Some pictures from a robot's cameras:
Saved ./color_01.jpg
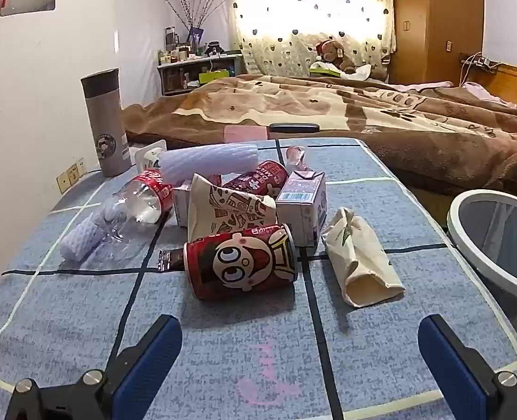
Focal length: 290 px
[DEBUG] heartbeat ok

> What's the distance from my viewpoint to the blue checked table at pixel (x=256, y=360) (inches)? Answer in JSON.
{"result_in": 6.9}
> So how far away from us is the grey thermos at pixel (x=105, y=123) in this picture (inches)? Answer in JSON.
{"result_in": 17.6}
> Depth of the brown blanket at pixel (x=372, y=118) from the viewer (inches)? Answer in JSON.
{"result_in": 35.2}
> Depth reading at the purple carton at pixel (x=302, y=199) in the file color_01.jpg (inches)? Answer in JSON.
{"result_in": 9.9}
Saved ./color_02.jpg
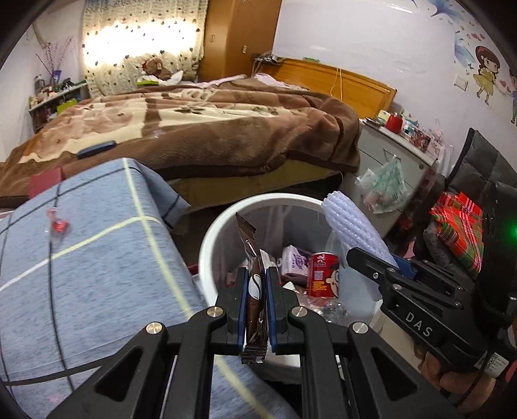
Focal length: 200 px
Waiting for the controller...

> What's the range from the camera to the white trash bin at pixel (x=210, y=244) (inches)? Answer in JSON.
{"result_in": 8.4}
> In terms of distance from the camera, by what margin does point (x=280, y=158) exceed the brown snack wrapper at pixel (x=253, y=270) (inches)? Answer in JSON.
{"result_in": 20.8}
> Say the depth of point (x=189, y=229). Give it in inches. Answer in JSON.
{"result_in": 28.9}
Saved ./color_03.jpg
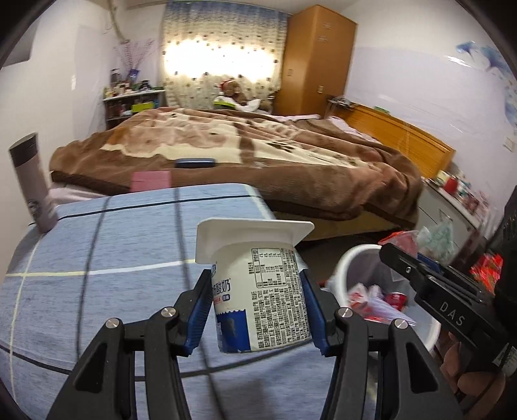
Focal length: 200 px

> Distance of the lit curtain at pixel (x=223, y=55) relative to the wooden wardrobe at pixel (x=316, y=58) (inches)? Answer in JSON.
{"result_in": 44.2}
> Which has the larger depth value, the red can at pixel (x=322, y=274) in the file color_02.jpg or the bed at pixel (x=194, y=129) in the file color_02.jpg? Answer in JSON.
{"result": "bed"}
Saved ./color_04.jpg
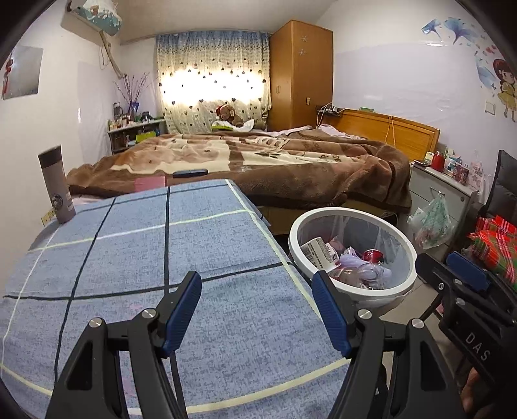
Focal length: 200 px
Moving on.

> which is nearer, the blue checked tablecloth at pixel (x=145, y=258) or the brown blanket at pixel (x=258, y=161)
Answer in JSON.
{"result": "blue checked tablecloth"}
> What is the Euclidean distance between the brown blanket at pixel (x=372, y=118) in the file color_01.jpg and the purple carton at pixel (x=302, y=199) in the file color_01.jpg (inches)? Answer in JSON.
{"result_in": 31.2}
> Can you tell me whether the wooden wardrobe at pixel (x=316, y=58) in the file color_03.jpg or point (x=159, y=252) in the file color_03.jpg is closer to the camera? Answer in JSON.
{"result": "point (x=159, y=252) in the file color_03.jpg"}
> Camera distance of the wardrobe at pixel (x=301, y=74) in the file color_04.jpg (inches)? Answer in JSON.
{"result_in": 65.0}
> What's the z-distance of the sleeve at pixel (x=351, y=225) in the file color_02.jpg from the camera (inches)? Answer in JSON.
{"result_in": 6.6}
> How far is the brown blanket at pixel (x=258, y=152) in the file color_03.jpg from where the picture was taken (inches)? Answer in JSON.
{"result_in": 31.5}
